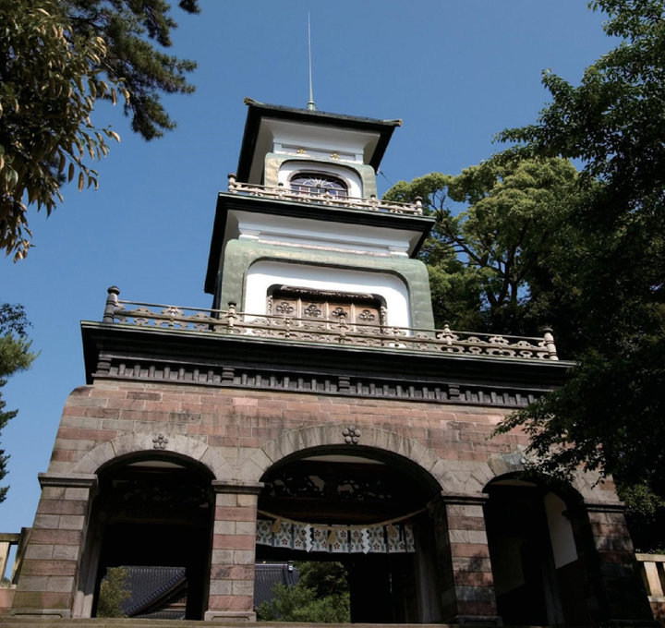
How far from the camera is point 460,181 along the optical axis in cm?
2919

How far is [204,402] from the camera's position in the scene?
13.5 metres

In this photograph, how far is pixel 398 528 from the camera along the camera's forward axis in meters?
14.6

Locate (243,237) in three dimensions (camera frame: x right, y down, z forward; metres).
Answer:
(-2.67, -2.28, 19.36)

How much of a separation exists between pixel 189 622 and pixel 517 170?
22.3 m

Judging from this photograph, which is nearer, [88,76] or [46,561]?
[88,76]

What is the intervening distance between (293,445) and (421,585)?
4.79 meters

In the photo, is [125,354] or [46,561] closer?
[46,561]

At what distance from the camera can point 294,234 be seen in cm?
1988

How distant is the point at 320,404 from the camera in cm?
1406

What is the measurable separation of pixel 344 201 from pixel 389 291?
3612mm

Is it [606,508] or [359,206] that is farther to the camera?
[359,206]

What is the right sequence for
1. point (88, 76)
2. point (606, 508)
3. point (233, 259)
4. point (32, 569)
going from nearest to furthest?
point (88, 76), point (32, 569), point (606, 508), point (233, 259)

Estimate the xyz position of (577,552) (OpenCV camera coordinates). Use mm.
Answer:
(5190, 5053, 13695)

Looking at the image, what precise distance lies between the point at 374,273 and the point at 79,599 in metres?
11.4

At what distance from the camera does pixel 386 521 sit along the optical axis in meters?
14.4

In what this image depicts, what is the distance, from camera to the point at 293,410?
1380 cm

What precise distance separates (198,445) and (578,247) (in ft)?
29.7

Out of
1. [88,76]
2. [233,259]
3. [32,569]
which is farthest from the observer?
[233,259]

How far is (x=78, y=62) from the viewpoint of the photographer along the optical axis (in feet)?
26.1

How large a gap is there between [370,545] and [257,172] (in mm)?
15375

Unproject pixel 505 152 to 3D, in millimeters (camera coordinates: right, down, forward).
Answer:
(3460, -3221, 12930)

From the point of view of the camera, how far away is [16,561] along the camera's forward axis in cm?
1171
